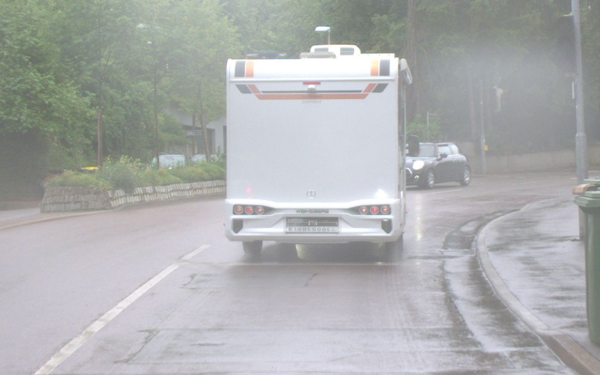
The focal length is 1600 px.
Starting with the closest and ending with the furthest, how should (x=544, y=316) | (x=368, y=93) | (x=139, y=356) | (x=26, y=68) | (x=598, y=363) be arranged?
(x=598, y=363), (x=139, y=356), (x=544, y=316), (x=368, y=93), (x=26, y=68)

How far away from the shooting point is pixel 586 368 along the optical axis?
408 inches

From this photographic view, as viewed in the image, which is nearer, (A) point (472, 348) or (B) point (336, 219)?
(A) point (472, 348)

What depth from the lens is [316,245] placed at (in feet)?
65.4

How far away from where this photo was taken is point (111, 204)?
35.9 metres

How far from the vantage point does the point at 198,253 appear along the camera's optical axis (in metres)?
22.1

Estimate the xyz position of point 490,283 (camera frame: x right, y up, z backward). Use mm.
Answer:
(2046, -1031, -17198)

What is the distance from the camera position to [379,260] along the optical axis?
19.8 m

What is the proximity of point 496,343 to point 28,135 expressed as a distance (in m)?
48.2

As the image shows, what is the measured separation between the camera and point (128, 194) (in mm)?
36314

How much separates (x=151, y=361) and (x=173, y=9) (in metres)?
27.6

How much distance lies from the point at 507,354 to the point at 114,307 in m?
4.78

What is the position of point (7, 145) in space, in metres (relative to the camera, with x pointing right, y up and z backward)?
(-10.53, 1.51, -57.47)

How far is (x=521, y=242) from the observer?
77.7 ft

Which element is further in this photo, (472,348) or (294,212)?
(294,212)

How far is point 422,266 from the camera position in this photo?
19627mm

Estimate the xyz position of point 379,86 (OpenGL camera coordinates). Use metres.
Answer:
(0.99, 1.25, -19.77)

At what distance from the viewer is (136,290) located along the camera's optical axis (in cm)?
1672

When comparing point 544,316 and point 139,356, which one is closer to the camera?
point 139,356

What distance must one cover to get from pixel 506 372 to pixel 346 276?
9352mm

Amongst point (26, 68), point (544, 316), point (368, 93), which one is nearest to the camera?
point (544, 316)

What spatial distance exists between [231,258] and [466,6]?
42152 mm

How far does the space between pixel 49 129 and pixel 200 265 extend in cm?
3850
